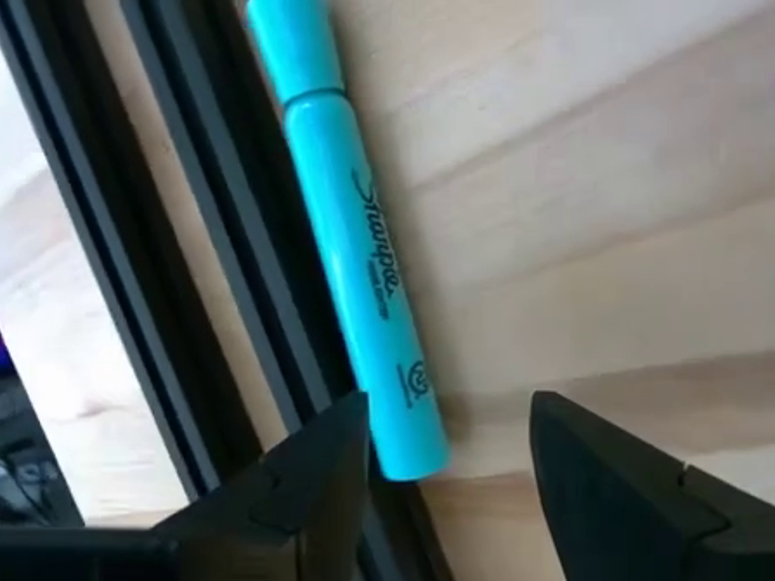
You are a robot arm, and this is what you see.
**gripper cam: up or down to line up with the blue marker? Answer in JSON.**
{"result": "up"}

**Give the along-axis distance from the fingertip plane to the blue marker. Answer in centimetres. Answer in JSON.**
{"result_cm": 3.0}

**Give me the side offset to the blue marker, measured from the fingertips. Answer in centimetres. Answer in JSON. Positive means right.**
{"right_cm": -1.5}

